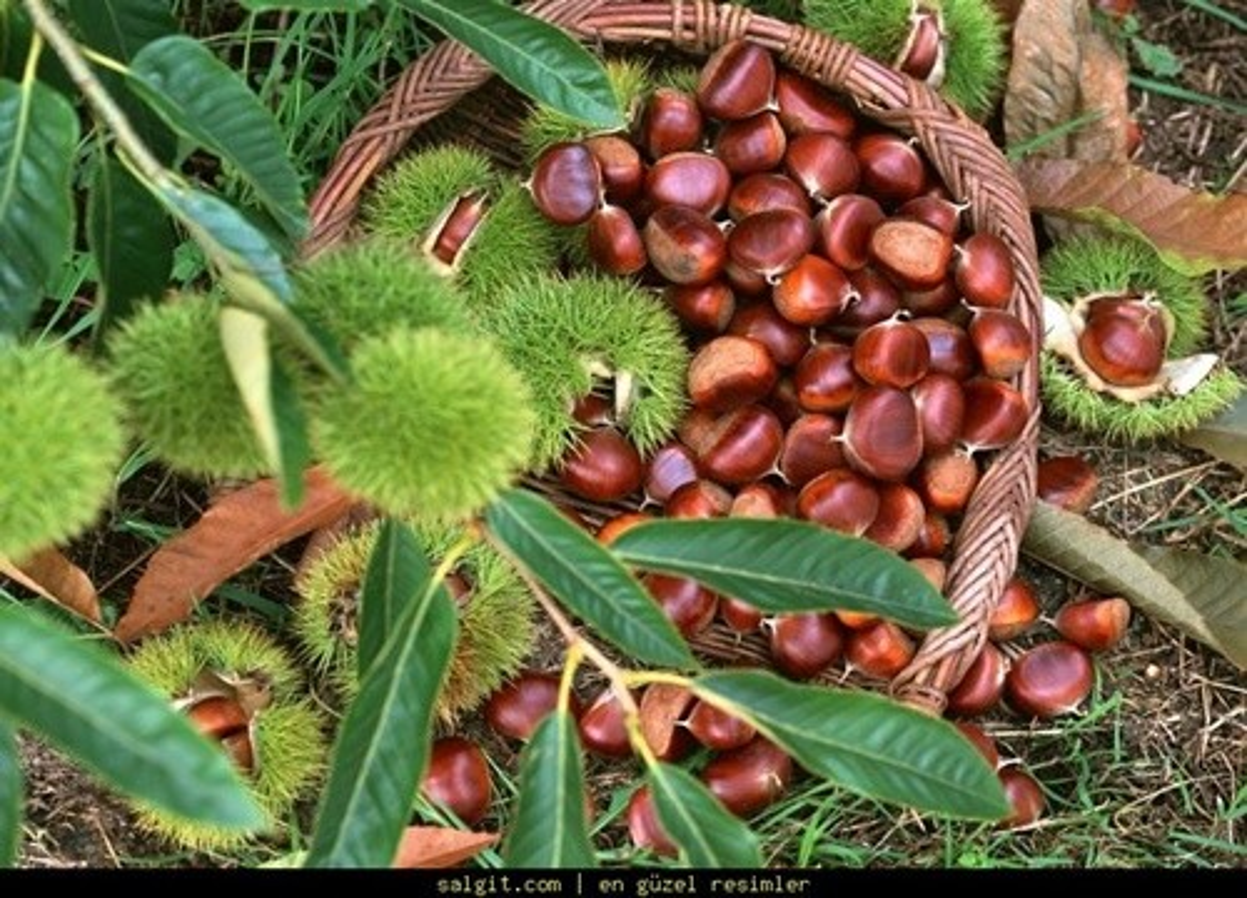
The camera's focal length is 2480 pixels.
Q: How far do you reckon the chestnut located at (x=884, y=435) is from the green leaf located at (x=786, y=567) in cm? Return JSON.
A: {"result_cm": 18.8}
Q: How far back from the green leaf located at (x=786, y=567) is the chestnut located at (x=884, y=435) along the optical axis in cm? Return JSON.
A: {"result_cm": 17.9}
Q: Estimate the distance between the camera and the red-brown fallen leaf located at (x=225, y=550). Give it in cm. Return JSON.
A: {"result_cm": 82.7}
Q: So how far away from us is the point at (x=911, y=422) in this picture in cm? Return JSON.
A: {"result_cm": 85.7}
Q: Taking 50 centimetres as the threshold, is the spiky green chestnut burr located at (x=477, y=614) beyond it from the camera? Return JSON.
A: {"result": true}
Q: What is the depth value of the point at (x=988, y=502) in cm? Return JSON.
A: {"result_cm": 86.1}
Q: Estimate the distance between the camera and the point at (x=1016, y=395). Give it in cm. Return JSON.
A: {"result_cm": 86.9}
